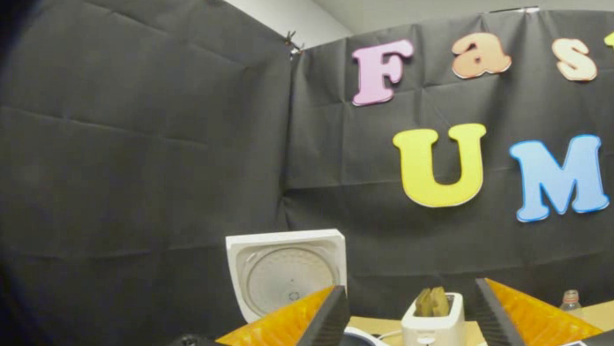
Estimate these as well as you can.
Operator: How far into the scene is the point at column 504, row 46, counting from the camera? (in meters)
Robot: It's about 0.842 m away.
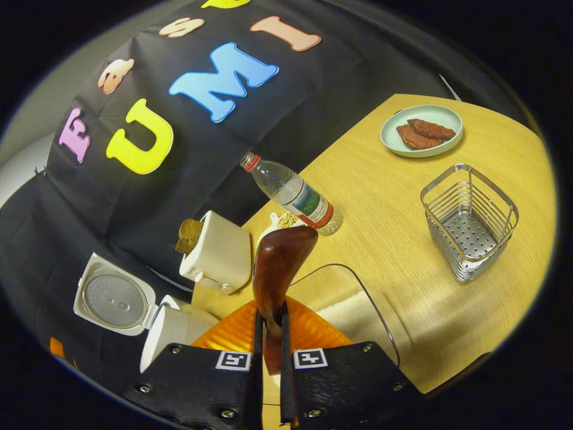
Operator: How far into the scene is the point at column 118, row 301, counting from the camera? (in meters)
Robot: It's about 0.309 m away.
